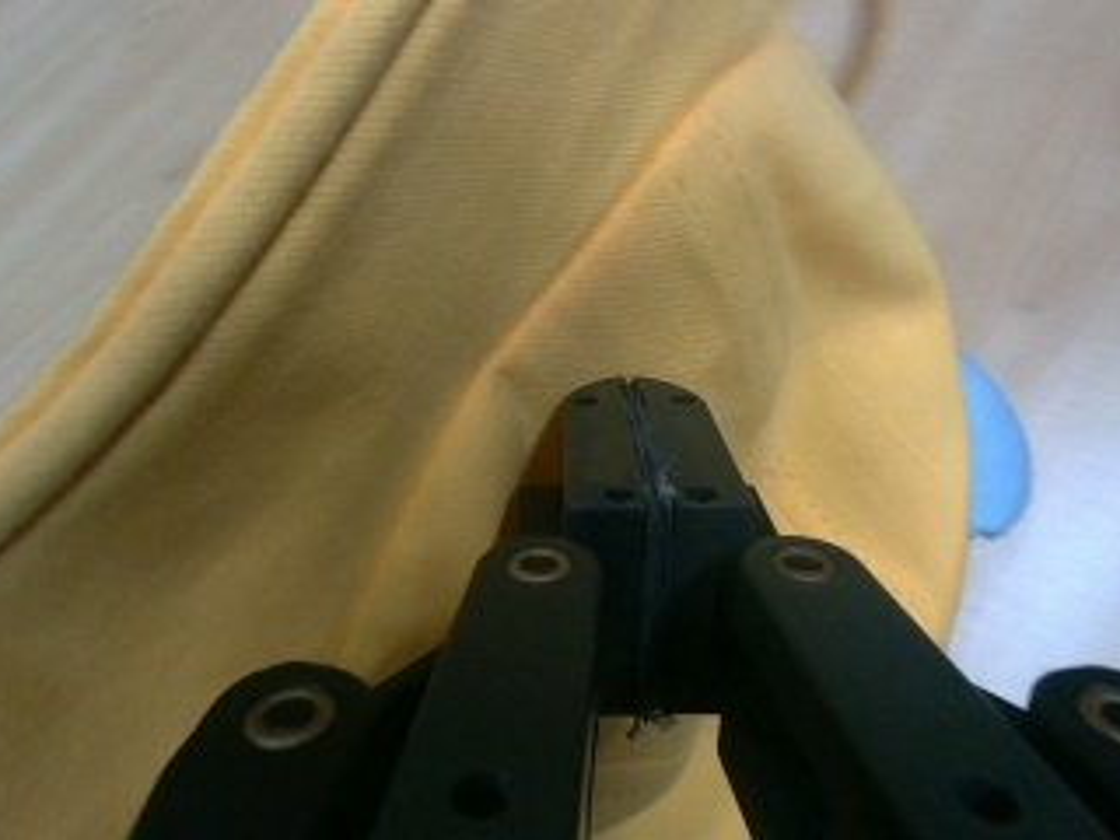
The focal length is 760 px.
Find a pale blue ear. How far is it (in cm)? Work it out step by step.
Pixel: (995, 435)
Edge pixels: (993, 384), (1003, 534)
Apparent size = √((1003 - 993)² + (534 - 384)²) = 150 px
Real size ≈ 3.6 cm
Distance from the camera = focal length × real size / apparent size = 760 × 3.6 / 150 = 18.2 cm
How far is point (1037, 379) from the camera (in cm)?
18.4
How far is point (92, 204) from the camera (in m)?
0.233
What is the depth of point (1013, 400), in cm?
18.2
